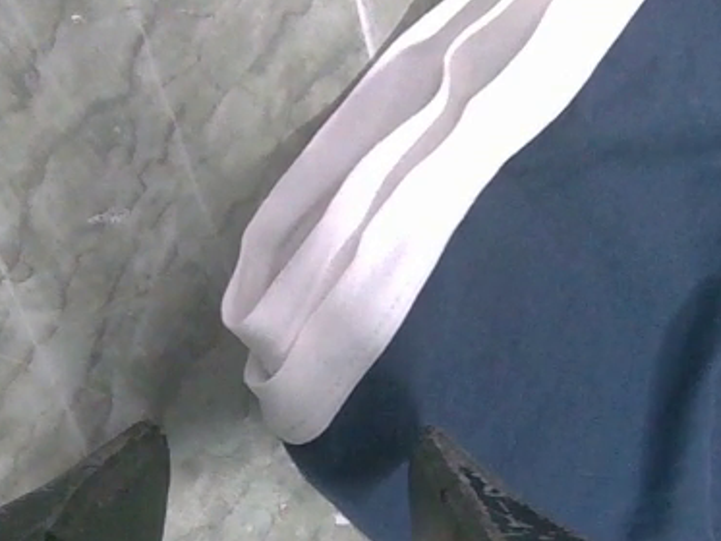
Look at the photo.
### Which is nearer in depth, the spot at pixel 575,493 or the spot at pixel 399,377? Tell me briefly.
The spot at pixel 399,377.

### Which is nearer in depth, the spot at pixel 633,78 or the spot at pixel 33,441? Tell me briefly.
The spot at pixel 33,441.

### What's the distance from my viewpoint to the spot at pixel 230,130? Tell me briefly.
14.4 centimeters.

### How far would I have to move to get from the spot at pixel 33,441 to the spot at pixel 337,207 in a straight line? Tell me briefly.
Estimated: 6.6 centimeters.

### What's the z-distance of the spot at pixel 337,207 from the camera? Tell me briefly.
About 14.4 centimeters from the camera.

